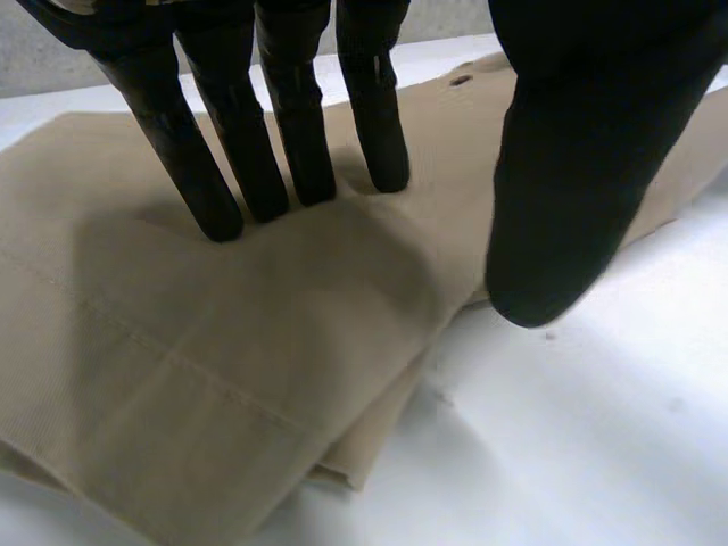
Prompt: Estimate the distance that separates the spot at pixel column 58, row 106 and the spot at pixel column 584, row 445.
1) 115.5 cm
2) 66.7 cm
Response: 2

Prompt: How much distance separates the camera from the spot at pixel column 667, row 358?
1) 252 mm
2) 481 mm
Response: 1

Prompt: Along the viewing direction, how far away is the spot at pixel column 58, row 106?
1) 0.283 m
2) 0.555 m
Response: 2

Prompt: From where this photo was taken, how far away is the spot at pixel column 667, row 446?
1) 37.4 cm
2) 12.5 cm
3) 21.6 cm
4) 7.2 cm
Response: 3

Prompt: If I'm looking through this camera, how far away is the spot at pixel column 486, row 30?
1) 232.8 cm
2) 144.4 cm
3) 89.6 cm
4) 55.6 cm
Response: 3

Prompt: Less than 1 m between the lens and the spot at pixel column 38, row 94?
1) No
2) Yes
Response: 2

